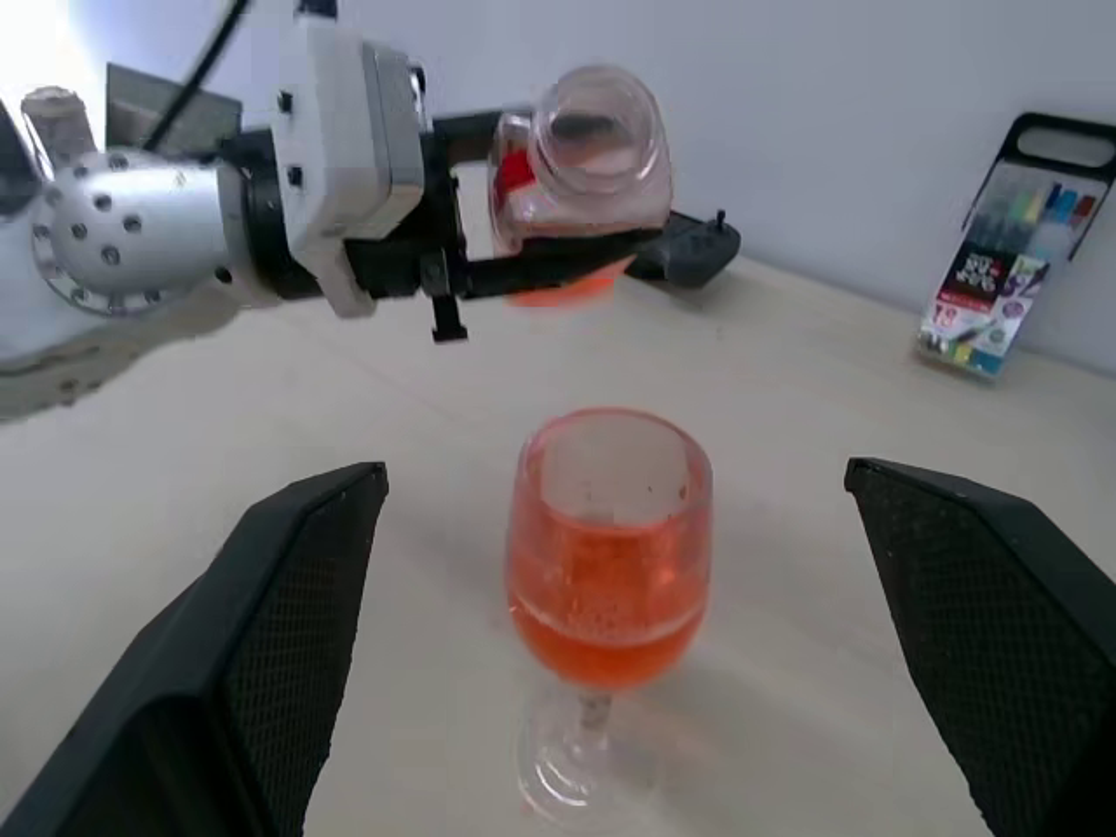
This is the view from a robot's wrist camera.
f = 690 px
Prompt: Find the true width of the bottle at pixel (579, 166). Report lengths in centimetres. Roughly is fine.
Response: 6 cm

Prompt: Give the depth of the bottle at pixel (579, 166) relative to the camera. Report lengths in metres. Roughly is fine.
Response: 0.21 m

